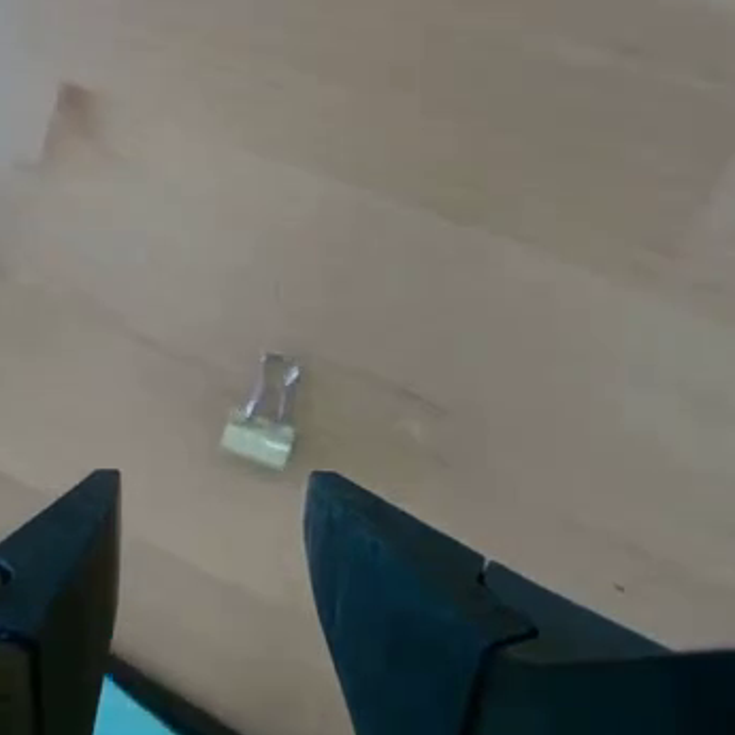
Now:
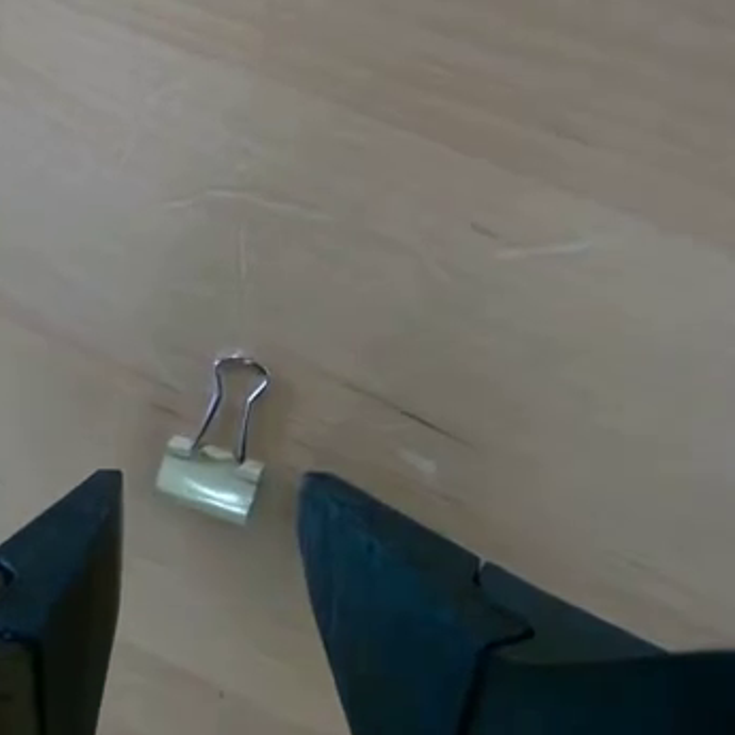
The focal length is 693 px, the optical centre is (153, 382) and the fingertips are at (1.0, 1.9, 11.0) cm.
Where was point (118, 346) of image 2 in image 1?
[192, 347]
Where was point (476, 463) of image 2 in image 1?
[463, 432]
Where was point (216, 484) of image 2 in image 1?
[262, 443]
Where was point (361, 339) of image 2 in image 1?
[372, 343]
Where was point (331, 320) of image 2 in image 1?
[344, 330]
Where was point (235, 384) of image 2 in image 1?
[276, 374]
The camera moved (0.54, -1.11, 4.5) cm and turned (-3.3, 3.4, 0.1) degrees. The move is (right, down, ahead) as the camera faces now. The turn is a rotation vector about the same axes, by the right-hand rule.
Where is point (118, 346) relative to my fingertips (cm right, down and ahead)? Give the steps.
In image 1: (192, 347)
Lens distortion: small
Without the rotation = (192, 347) rotated by (3.3, -3.4, -0.1) degrees = (151, 307)
Disparity in y = 307 - 346 = -39 px
Pixels from centre = 307 - 382 = -75 px
Depth = (focal length × move down - pixels from centre × move ahead) / disparity = (693 × (-1.11) - (-75) × 4.5) / (-39) = (-769.23 - (-337.5)) / (-39) = -431.73 / (-39) = 11.1 cm
Right of the camera = (x - centre x) × depth / focal length = (118 - 153) × 11.1 / 693 = -0.6 cm
Down from the camera = (y - centre y) × depth / focal length = (346 - 382) × 11.1 / 693 = -0.6 cm
Offset = (right, down, depth) - fingertips = (-0.6, -0.6, 11.1) - (1.0, 1.9, 11.0) = (-1.6, -2.5, 0.1) cm
If I closed now, would that point be between the fingertips? no
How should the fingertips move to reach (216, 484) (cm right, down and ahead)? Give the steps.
In image 1: (262, 443)
Lens distortion: small
Without the rotation = (262, 443) rotated by (3.3, -3.4, -0.1) degrees = (220, 402)
Disparity in y = 402 - 484 = -82 px
Pixels from centre = 402 - 382 = 20 px
Depth = (focal length × move down - pixels from centre × move ahead) / disparity = (693 × (-1.11) - 20 × 4.5) / (-82) = (-769.23 - 90) / (-82) = -859.23 / (-82) = 10.5 cm
Right of the camera = (x - centre x) × depth / focal length = (216 - 153) × 10.5 / 693 = 1.0 cm
Down from the camera = (y - centre y) × depth / focal length = (484 - 382) × 10.5 / 693 = 1.5 cm
Offset = (right, down, depth) - fingertips = (1.0, 1.5, 10.5) - (1.0, 1.9, 11.0) = (0.0, -0.4, -0.5) cm
If I closed now, would that point be between the fingertips? yes
